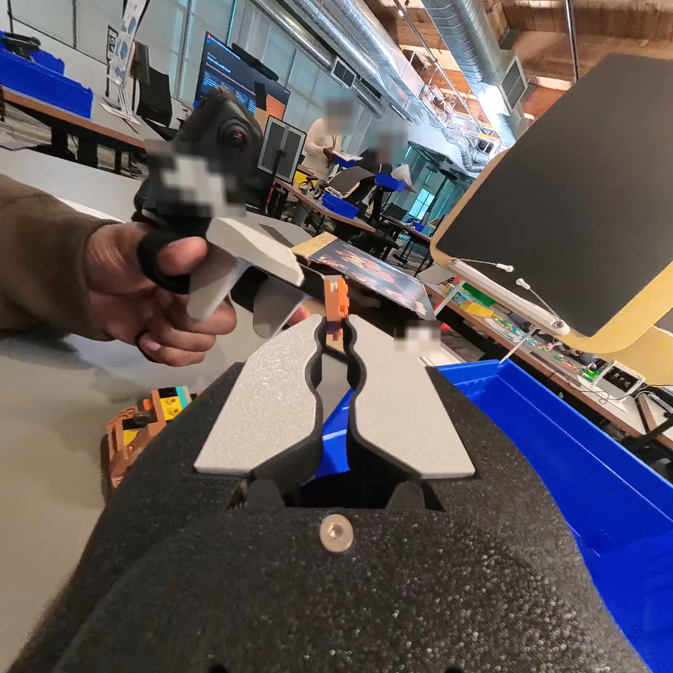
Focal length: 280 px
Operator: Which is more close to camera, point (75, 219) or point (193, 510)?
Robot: That would be point (193, 510).
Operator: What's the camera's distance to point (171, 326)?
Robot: Approximately 0.192 meters.
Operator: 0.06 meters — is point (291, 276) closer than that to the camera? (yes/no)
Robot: No
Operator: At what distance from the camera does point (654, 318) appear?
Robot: Estimated at 0.371 meters.
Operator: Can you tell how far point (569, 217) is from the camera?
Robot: Estimated at 0.436 meters.
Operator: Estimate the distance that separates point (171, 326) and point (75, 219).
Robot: ~0.094 meters
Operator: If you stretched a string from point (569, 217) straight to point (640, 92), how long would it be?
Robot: Somewhere around 0.228 meters.
